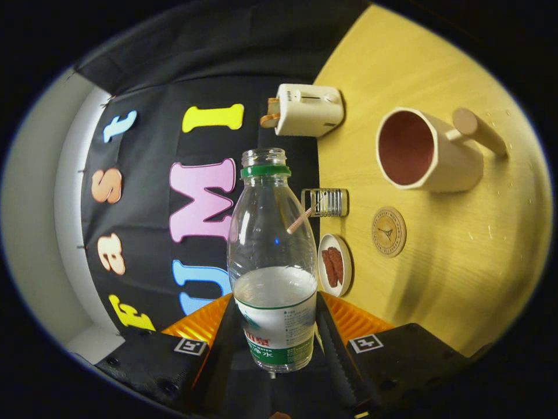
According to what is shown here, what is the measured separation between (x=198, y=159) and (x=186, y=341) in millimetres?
741

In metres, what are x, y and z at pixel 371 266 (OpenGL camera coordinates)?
(0.182, -0.126, -0.329)

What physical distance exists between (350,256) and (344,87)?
21.39 inches

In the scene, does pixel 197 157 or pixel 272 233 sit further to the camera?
pixel 197 157

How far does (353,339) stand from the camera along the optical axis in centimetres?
6.4

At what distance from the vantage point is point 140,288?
646 millimetres

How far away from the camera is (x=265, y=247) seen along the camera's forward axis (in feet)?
0.333

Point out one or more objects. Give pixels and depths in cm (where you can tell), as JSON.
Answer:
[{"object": "cup", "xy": [428, 151]}, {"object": "bottle", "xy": [272, 256], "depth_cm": 10.1}]

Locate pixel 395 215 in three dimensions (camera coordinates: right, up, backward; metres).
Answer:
(0.194, -0.010, -0.276)

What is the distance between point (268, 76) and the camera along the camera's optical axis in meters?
0.733

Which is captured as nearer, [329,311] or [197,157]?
[329,311]

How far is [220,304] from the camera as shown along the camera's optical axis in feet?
0.381

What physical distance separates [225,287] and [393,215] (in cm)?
64.4

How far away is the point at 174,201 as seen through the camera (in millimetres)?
667

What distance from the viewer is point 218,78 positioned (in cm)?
71.9

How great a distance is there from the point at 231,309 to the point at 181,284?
0.711 m

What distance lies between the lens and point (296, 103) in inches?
15.05

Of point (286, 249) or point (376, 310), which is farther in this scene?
point (376, 310)
